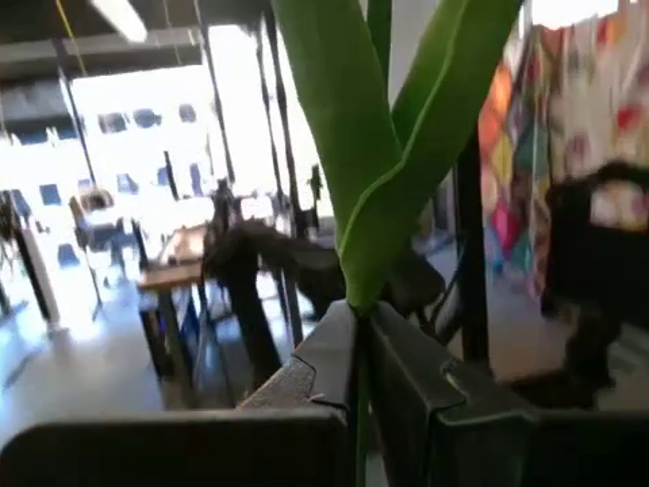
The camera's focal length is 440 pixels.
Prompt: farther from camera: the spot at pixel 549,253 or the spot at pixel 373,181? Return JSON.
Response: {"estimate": "spot at pixel 549,253"}

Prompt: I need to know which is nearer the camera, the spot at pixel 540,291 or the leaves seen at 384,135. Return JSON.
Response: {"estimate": "leaves seen at 384,135"}

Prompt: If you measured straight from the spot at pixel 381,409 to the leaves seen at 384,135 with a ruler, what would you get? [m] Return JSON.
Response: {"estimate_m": 0.05}

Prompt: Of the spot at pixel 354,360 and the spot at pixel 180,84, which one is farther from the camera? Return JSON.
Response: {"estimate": "spot at pixel 180,84"}

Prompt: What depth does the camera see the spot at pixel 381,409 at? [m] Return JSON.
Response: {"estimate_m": 0.09}

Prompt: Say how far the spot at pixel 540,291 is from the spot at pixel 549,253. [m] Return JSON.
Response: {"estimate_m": 0.27}

